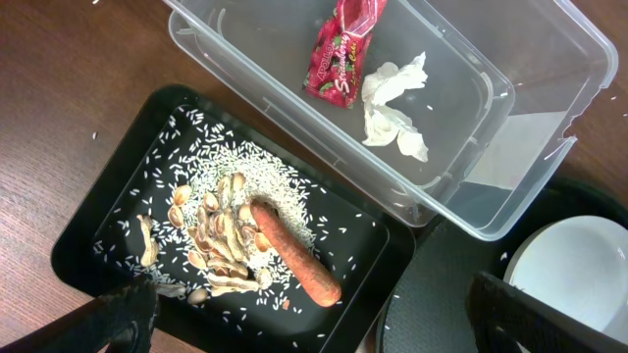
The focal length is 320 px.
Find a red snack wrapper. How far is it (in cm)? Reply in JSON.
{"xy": [339, 54], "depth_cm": 29.7}
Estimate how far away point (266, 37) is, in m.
0.304
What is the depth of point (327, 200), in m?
0.322
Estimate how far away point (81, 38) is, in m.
0.278
